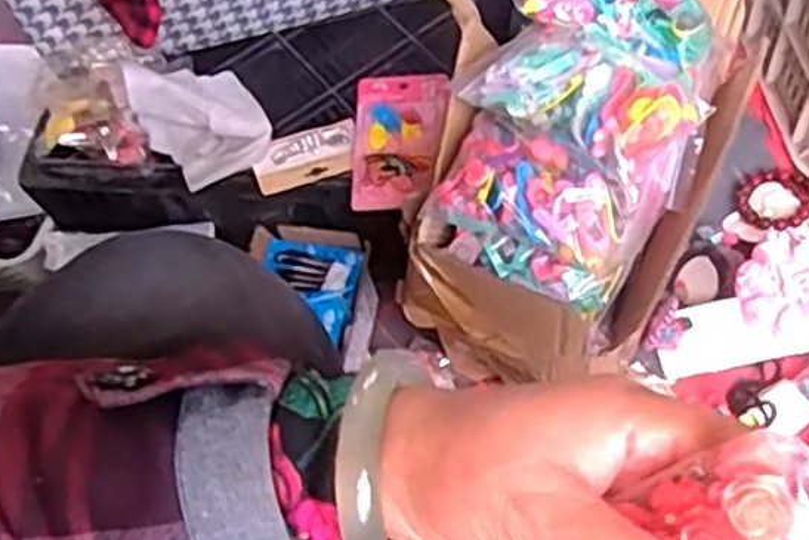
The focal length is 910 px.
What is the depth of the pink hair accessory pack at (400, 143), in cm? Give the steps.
Edges: (404, 76), (395, 212)
Physical size ≈ 11.6 cm
Apparent size = √((404 - 395)² + (212 - 76)²) = 136 px
Depth = focal length · physical size / apparent size = 910 · 11.6 / 136 = 77.6 cm
